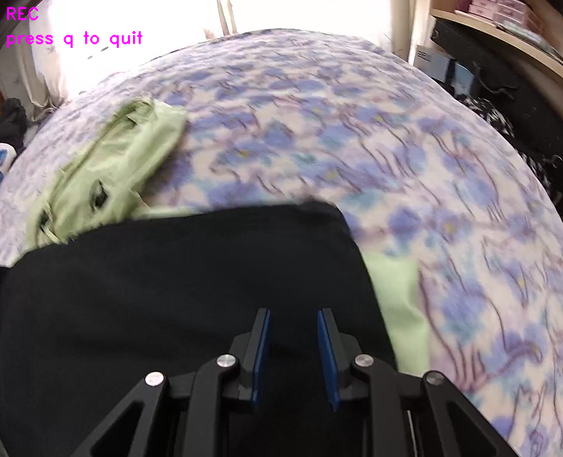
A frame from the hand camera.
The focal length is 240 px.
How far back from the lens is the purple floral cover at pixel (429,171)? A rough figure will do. 21 centimeters
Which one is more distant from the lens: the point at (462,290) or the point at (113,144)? the point at (113,144)
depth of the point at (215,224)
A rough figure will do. 17 centimeters
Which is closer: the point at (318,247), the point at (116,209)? the point at (318,247)
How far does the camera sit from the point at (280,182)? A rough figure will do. 22 centimeters
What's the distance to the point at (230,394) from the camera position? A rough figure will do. 6 centimeters
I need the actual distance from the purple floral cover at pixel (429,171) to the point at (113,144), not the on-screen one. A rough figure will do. 39 centimeters
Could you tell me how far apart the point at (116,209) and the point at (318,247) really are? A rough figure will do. 18 centimeters
